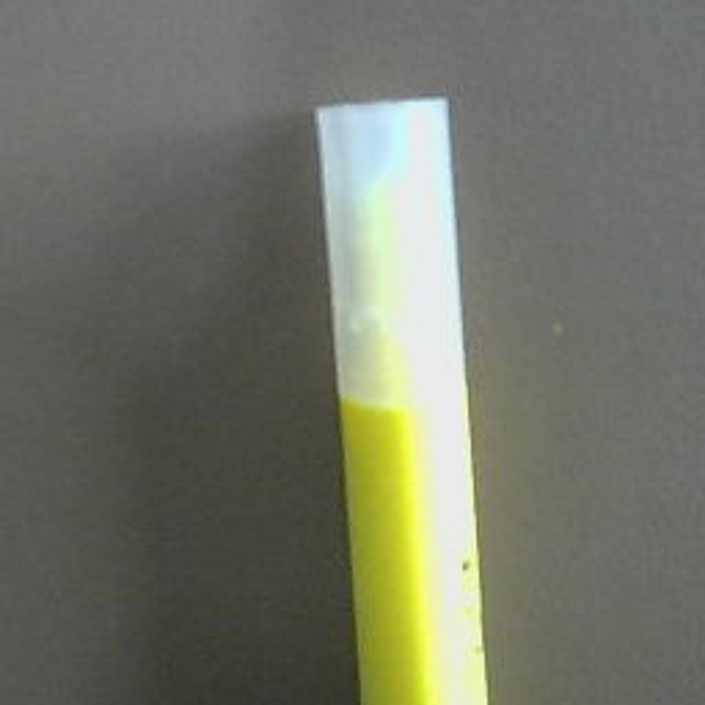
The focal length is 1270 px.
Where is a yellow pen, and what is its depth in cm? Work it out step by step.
Position in the image: (386, 152)
Opposite edges: (348, 484), (471, 476)
Span in the image = sqrt((471 - 348)^2 + (484 - 476)^2) = 123 px
True span: about 1.5 cm
Depth = focal length * true span / span in the image = 1270 * 1.5 / 123 = 15.5 cm
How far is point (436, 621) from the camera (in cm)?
15.0
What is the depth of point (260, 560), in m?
0.164
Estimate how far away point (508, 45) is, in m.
0.158
